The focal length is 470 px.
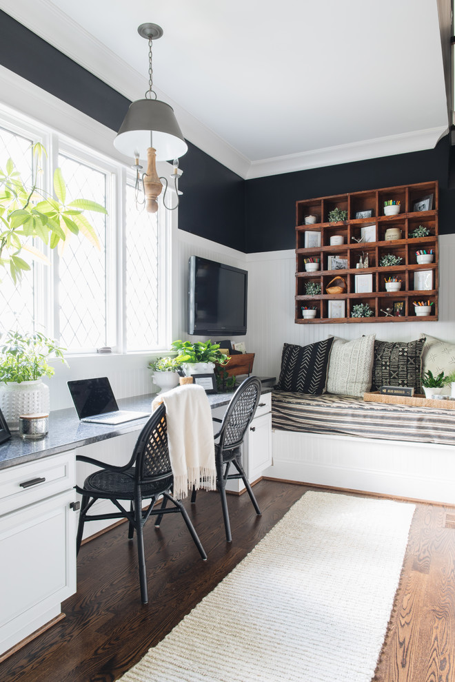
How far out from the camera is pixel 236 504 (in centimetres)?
323

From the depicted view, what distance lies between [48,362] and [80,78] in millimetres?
1649

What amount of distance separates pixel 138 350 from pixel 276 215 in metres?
2.29

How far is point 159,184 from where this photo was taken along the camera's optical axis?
209 centimetres

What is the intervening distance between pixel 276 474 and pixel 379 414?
3.14ft

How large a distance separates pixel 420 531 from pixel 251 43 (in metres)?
3.04

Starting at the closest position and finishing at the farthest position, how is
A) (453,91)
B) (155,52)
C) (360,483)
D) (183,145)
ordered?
(453,91) < (183,145) < (155,52) < (360,483)

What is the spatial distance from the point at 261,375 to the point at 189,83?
2.72 m

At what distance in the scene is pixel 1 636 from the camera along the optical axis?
1562 millimetres

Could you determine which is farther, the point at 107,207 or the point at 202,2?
the point at 107,207

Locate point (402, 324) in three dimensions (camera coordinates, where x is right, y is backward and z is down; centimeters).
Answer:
(155, -418, -14)

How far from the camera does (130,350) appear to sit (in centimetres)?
324

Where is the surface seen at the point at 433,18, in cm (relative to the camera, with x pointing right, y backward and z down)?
(111, -254, -174)

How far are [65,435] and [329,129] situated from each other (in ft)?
11.0

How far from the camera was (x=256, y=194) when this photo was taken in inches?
192

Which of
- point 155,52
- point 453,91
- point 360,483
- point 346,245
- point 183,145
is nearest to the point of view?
point 453,91

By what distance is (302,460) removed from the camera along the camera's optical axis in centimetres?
367

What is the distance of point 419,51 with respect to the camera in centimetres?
287

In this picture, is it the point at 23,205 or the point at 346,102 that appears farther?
the point at 346,102

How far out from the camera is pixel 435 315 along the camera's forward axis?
12.7 feet

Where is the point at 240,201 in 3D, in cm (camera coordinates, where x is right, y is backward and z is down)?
(14, -483, -143)

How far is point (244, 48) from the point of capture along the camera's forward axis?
281 centimetres
